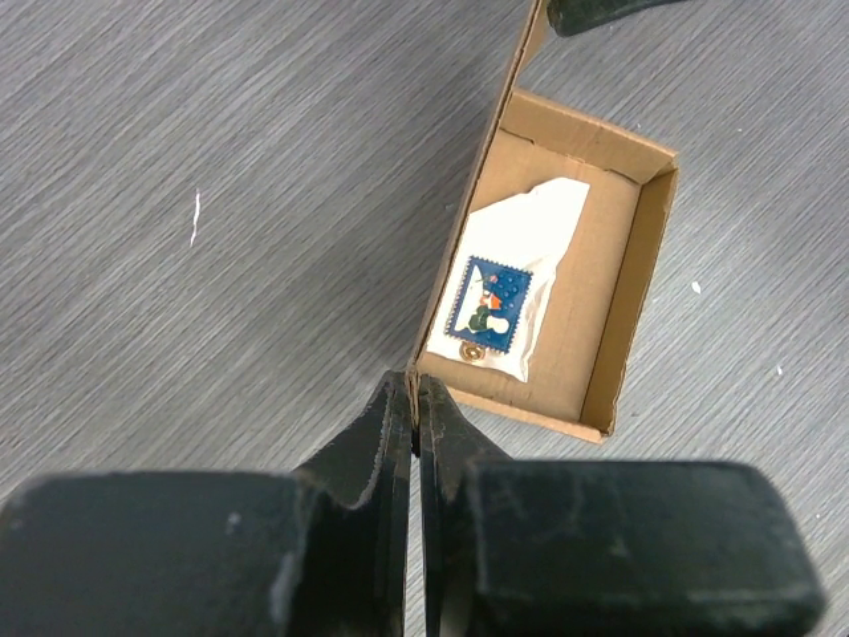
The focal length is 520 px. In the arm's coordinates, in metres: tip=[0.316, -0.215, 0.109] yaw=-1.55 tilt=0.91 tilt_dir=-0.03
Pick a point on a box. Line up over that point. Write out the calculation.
Box: at (537, 140)
Where the gripper would land: (400, 367)
Offset right in the picture ≈ 0.062 m
Offset up in the picture ≈ 0.105 m
Picture right, in the arm's axes = (cos(yaw), sin(yaw)) = (cos(-1.55), sin(-1.55)) = (0.021, -1.000)
Picture up, in the arm's axes = (-sin(yaw), cos(yaw)) = (1.000, 0.021)
Move = offset right × picture right + offset up × picture up = 0.062 × (0.021, -1.000) + 0.105 × (1.000, 0.021) = (0.106, -0.060) m
Target = tip + move = (0.316, -0.215) + (0.106, -0.060) = (0.422, -0.275) m
Distance to move = √(0.106² + (-0.060)²) = 0.122 m
Lined up already (within 0.02 m)? 0.122 ≥ 0.02, so no
